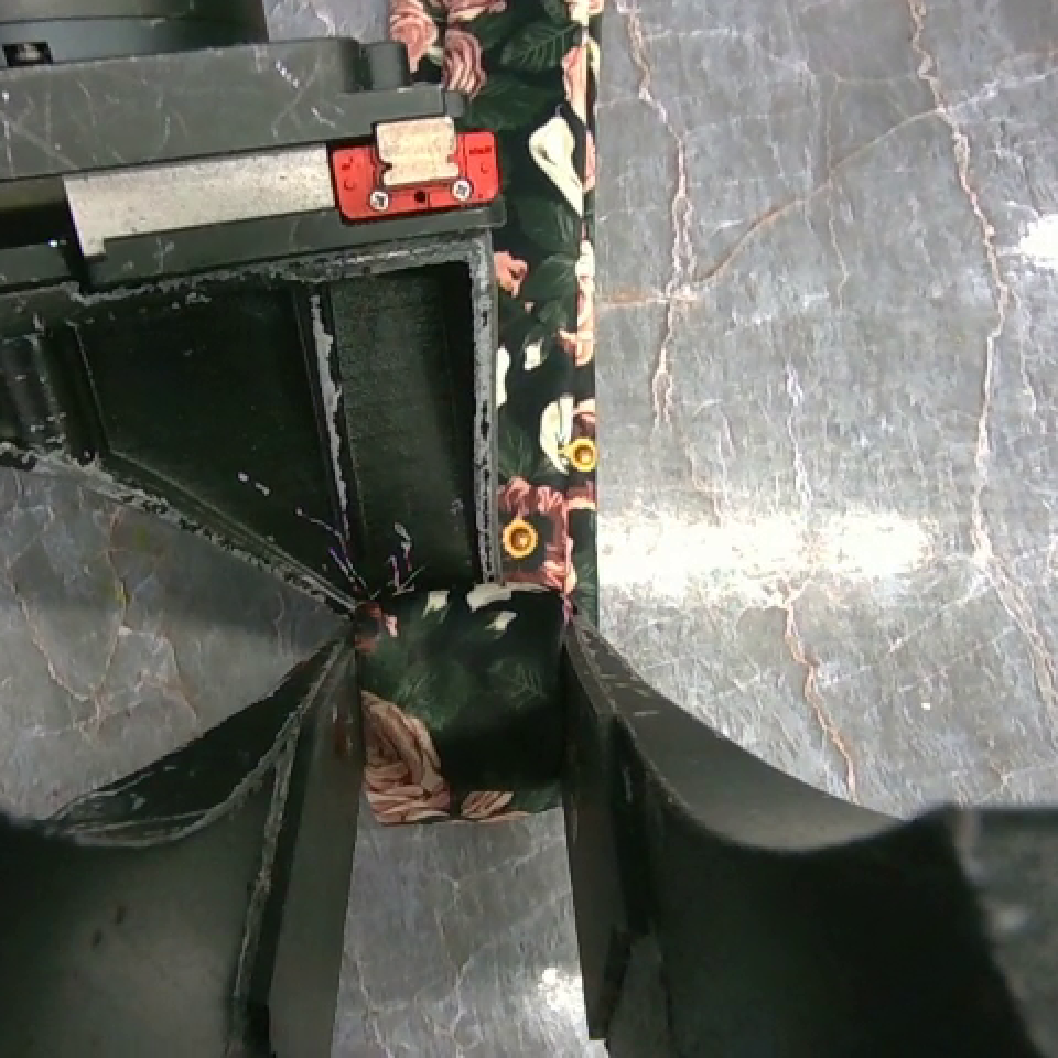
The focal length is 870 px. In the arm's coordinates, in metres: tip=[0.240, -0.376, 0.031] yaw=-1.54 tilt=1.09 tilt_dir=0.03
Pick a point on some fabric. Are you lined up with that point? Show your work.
Fabric: pixel (461, 695)
Where the gripper would land if it went straight down: (461, 640)
Error right in the image ≈ 0.000 m
Error up in the image ≈ -0.010 m
Image right, in the arm's axes = (cos(yaw), sin(yaw)) = (cos(-1.54), sin(-1.54)) = (0.031, -1.000)
Image up, in the arm's axes = (-sin(yaw), cos(yaw)) = (1.000, 0.031)
Move = error right * image right + error up * image up = 0.000 * (0.031, -1.000) + (-0.010) * (1.000, 0.031) = (-0.010, 0.000) m
New position = tip + move = (0.240, -0.376) + (-0.010, 0.000) = (0.230, -0.376) m
Length of the move = sqrt((-0.010)^2 + 0.000^2) = 0.010 m
Lined up (within 0.02 m)? 0.010 < 0.02, so yes
